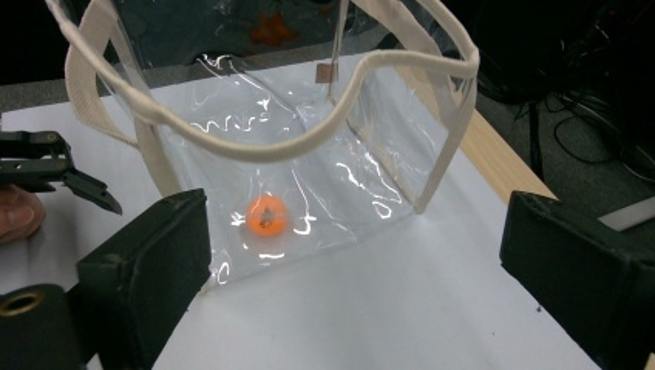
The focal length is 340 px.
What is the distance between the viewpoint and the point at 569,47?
55.95 inches

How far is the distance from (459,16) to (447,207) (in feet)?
3.999

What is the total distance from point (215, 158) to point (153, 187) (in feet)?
0.230

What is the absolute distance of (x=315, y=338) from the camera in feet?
0.949

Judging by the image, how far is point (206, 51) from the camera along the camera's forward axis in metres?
0.374

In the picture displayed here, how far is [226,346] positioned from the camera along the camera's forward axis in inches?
10.91

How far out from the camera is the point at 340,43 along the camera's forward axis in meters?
0.388

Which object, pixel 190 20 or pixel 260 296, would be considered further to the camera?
pixel 190 20

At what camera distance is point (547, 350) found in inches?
12.07

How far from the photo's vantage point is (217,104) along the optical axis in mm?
407

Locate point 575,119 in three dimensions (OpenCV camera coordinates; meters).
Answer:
(1.109, -0.291, 1.488)

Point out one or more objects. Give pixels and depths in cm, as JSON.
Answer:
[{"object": "bag", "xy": [309, 147], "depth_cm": 14.6}]

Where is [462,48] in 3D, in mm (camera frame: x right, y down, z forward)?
(84, -84, 206)

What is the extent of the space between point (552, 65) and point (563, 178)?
0.534 m

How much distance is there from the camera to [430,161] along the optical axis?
0.417m

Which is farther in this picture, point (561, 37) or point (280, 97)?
point (561, 37)

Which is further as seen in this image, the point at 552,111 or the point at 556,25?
the point at 552,111

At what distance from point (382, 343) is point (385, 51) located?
0.783 ft
